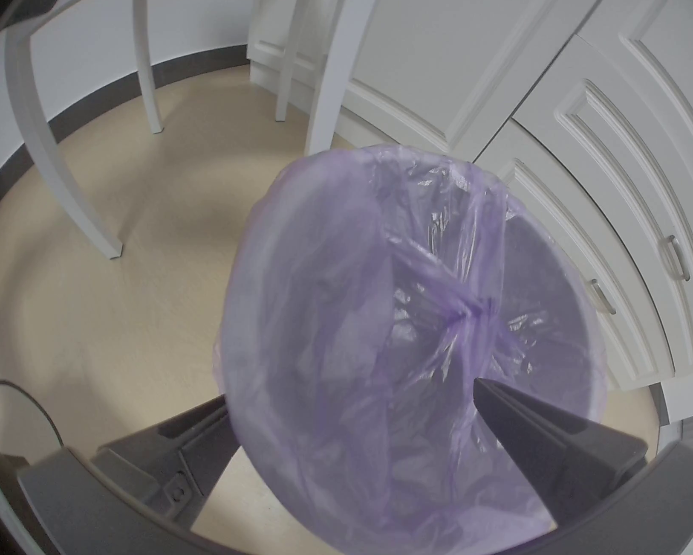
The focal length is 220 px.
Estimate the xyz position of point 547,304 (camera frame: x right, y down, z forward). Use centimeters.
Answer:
(15.5, 2.2, 13.1)

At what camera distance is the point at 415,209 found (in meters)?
0.146

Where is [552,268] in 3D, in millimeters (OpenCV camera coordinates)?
(152, -7, 123)

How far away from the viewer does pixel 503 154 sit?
0.301 m

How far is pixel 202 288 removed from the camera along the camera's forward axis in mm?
290

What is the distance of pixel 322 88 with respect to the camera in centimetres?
17.8

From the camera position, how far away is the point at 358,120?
0.464 meters

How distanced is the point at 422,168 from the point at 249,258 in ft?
0.399

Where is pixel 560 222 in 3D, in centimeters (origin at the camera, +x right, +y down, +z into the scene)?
(39.1, -10.1, 29.1)

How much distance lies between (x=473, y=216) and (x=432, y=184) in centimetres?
4.0

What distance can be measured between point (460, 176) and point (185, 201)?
1.425 feet

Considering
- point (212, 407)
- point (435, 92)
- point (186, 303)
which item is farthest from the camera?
point (435, 92)

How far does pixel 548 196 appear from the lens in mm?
284

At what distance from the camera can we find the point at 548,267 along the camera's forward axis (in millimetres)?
126

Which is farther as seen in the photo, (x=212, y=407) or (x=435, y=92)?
(x=435, y=92)

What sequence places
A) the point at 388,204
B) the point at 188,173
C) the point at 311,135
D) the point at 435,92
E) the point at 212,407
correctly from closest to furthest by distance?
the point at 212,407 < the point at 388,204 < the point at 311,135 < the point at 435,92 < the point at 188,173

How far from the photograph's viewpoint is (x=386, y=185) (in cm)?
13.0

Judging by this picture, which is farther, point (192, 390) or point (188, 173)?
point (188, 173)

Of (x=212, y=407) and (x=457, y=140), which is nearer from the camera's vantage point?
(x=212, y=407)

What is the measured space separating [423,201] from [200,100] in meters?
0.788

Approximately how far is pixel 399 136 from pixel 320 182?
433 mm

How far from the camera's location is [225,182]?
38.2 centimetres

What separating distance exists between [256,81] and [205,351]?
2.819 ft
